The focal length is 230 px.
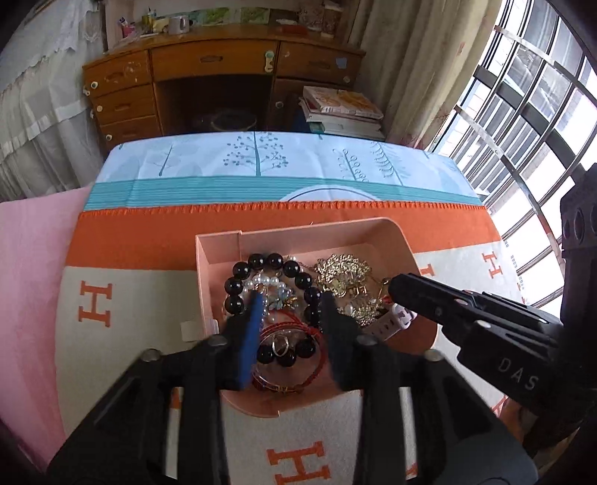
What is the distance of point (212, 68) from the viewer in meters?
0.668

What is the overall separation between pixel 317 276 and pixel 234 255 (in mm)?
75

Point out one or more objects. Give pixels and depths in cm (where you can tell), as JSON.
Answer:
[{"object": "black bead bracelet", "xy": [261, 265]}, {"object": "ring", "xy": [281, 343]}, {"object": "orange-and-cream blanket", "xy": [142, 243], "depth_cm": 19.8}, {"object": "pink tray", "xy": [405, 244], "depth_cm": 19.1}]

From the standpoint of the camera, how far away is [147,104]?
2.352 feet

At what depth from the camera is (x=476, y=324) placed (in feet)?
0.220

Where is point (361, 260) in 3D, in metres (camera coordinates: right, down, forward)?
(0.067, 0.026, 0.217)

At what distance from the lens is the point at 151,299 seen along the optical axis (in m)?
0.172

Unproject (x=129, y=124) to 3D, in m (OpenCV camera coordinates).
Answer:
(-0.743, -0.499, 0.760)

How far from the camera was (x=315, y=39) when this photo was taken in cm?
66.7

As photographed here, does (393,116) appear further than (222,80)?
No

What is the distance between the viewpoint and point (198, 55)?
60.4 cm

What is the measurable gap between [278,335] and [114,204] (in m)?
0.241

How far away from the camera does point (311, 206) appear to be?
0.255 meters

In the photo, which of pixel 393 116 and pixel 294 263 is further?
pixel 393 116

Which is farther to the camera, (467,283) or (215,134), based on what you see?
(215,134)

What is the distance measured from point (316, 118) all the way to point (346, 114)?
101mm

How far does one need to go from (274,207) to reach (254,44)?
766 millimetres

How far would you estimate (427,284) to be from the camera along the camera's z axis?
0.116m
